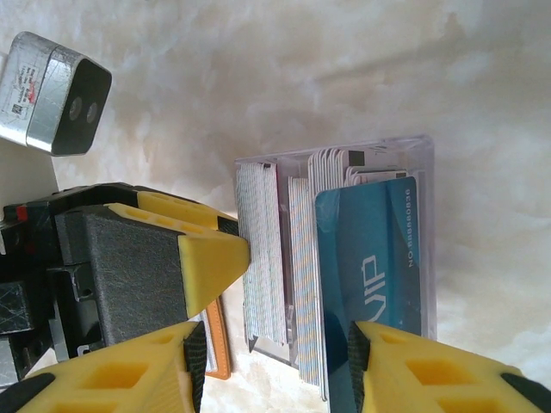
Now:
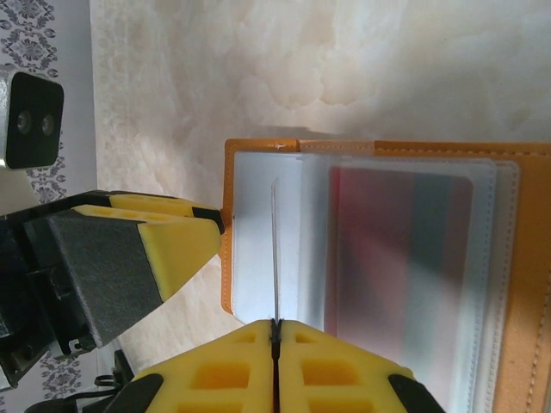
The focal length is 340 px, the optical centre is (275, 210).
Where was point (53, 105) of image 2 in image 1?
moved
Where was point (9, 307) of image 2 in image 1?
moved
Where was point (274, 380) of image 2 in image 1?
on the gripper
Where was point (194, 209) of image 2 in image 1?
moved
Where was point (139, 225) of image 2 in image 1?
moved
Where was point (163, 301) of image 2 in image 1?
moved
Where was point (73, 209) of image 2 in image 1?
moved
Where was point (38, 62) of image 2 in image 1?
out of view
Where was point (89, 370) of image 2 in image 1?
out of view
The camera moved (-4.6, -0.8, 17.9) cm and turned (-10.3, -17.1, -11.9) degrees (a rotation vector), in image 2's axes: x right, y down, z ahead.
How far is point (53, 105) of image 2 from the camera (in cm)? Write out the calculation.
Same point in image 1: it moved, so can't triangulate
Depth ≈ 16.8 cm
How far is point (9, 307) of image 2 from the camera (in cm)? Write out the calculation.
Same point in image 1: it moved, so can't triangulate
Depth ≈ 12.9 cm
